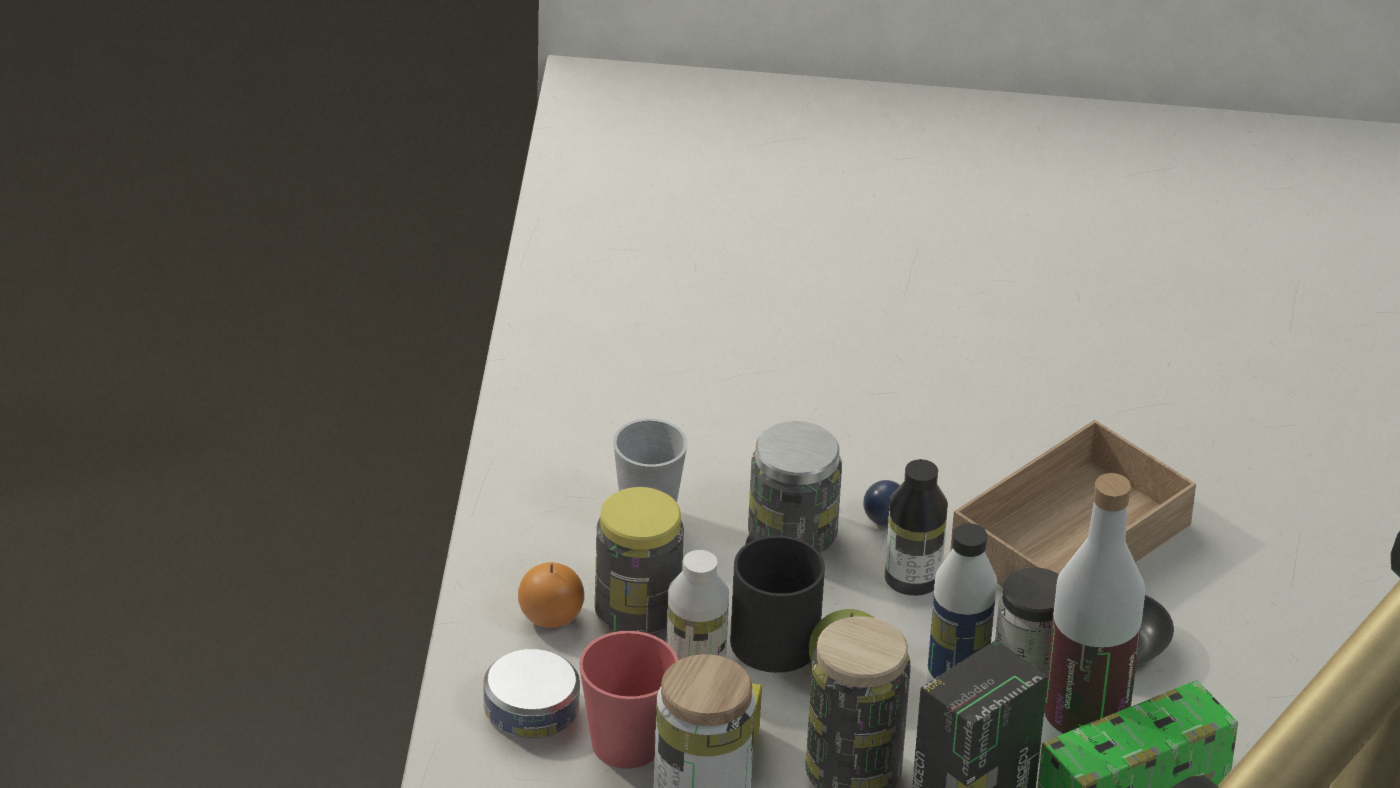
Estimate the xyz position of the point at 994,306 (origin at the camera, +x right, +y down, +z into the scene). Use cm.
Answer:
(28.9, -8.6, 469.6)

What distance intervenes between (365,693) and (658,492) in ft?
3.463

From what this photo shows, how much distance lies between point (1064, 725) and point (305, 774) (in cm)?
124.1

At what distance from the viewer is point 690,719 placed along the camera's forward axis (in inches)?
159.27

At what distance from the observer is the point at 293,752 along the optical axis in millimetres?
5178

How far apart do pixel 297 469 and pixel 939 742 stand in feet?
5.437

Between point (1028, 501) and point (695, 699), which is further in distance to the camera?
point (1028, 501)

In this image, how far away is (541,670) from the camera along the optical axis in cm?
421.9

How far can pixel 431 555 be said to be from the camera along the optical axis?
5.432m

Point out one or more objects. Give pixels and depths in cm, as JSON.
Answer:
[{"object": "jar", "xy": [796, 484], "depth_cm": 433.8}]

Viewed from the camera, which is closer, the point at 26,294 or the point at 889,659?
the point at 889,659

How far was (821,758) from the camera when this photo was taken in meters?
4.132

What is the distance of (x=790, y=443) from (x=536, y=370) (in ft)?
1.121

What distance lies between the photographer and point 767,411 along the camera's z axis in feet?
14.961

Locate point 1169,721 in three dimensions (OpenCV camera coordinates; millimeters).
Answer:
(404, 282, 4114)

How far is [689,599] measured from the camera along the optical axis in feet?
13.830

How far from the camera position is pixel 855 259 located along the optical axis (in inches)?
186.87

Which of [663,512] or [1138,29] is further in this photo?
[1138,29]
